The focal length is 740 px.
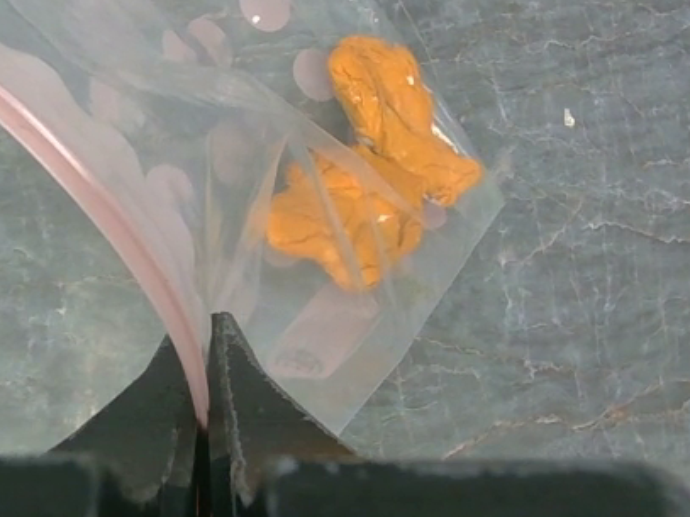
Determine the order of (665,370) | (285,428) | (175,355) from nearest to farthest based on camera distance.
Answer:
1. (285,428)
2. (175,355)
3. (665,370)

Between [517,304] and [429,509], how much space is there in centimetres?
36.7

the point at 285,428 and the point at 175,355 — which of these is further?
the point at 175,355

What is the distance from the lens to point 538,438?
396mm

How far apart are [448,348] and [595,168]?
0.13 metres

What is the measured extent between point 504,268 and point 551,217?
39 millimetres

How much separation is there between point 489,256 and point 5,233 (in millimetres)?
233

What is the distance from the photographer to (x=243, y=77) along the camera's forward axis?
327 millimetres

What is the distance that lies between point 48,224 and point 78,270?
0.076 feet

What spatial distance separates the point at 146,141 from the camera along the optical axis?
12.01 inches

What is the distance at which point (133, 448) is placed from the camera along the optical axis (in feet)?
0.26

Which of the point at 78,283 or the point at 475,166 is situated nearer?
the point at 78,283

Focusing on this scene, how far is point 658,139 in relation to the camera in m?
0.43

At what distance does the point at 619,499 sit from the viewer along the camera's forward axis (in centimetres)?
3.6

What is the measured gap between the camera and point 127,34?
12.04 inches

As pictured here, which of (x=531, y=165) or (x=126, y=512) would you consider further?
(x=531, y=165)

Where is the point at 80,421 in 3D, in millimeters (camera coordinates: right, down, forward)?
(-111, 69, 295)

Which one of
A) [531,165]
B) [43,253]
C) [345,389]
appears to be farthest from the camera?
[531,165]

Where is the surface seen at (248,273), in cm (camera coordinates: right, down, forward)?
(-4.3, 0.7, 31.9)

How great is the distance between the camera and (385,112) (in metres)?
0.33

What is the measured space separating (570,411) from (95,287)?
252 mm

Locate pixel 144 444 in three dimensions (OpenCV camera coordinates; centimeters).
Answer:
(-2.2, 2.1, 7.9)

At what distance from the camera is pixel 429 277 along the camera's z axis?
369 millimetres
